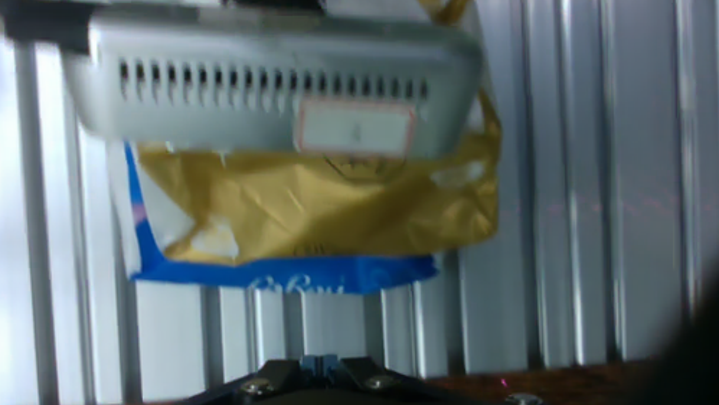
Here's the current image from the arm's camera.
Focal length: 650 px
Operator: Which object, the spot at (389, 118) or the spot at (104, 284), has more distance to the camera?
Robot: the spot at (104, 284)
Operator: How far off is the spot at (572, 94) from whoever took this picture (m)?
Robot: 0.327 meters
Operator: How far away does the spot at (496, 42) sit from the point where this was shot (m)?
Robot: 0.322 meters
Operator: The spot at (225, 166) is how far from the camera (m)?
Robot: 0.235 meters
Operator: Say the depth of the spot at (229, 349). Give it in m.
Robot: 0.319 meters
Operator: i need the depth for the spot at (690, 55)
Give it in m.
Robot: 0.331 meters
